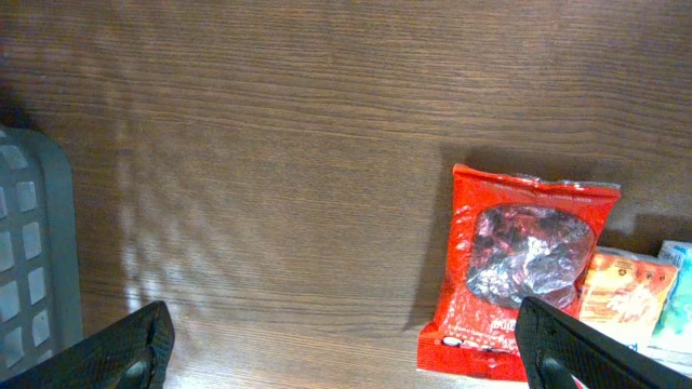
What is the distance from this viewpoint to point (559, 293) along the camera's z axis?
24.7cm

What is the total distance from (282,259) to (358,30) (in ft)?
0.63

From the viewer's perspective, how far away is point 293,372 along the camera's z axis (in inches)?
12.59

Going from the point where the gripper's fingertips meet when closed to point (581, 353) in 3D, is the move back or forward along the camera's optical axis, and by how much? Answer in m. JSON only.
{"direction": "back", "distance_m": 0.024}

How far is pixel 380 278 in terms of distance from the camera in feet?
0.96

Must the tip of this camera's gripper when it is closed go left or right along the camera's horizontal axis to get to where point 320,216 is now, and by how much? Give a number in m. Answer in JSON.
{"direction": "left", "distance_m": 0.021}

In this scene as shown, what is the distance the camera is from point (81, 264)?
32.1 cm

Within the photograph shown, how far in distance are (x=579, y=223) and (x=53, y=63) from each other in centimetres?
42.6

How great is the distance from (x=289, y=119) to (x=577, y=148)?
0.22m

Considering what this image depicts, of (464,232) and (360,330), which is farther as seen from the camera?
(360,330)

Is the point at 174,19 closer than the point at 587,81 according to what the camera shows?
No

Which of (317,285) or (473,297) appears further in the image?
(317,285)

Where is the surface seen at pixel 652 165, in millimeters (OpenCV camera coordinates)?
(224, -21, 255)

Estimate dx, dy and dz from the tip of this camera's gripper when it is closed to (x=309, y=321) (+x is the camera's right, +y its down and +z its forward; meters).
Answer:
(-0.032, 0.078, 0.213)

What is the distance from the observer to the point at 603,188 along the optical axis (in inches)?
9.43

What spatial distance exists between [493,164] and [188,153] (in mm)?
245

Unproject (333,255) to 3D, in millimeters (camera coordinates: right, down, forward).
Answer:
(-12, 51, 295)

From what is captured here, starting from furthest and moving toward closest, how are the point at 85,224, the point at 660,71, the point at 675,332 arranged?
the point at 85,224 → the point at 675,332 → the point at 660,71

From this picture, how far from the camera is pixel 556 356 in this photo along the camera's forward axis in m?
0.08

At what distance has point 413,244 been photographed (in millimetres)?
286

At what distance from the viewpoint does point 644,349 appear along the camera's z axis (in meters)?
0.27

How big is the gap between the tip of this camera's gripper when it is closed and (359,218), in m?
0.19

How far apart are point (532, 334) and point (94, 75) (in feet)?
1.15

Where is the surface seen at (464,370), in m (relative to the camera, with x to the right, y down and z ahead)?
(0.090, 0.135, 0.269)

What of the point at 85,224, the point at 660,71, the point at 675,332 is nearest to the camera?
the point at 660,71

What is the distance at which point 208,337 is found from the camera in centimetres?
32.2

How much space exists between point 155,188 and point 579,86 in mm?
343
